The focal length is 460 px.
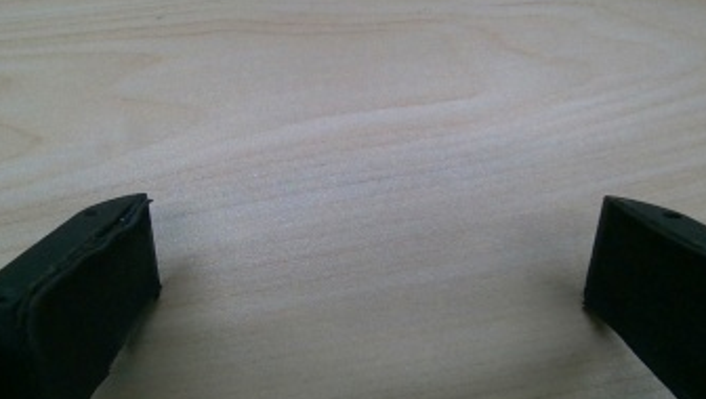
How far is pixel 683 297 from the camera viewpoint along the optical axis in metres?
0.068

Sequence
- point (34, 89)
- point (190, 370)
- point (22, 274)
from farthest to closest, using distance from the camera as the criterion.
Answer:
1. point (34, 89)
2. point (190, 370)
3. point (22, 274)

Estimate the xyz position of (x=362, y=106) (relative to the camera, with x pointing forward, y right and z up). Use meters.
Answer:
(0.120, 0.002, 0.025)

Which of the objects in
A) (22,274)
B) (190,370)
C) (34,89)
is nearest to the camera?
(22,274)

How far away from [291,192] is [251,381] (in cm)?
4.3

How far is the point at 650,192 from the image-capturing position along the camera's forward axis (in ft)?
0.372

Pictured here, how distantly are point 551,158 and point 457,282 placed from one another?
4.2 centimetres

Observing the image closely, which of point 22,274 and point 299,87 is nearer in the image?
point 22,274

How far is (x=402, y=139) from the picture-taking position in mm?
117

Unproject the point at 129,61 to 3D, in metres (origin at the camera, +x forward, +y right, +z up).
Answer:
(0.124, -0.063, 0.039)

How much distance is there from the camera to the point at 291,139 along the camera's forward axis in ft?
0.378

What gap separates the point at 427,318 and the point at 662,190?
0.067m

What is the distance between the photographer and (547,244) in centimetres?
10.6

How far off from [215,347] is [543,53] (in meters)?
0.115

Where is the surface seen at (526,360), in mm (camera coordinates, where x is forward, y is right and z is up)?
(95, 35, -33)

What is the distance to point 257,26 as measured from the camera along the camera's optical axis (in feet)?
0.430

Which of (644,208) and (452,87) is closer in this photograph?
(644,208)

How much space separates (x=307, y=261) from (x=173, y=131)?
50mm

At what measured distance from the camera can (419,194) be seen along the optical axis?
11.0cm

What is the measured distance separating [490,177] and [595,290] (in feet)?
0.110

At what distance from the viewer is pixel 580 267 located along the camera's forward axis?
104 millimetres

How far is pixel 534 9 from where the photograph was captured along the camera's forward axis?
0.138 m
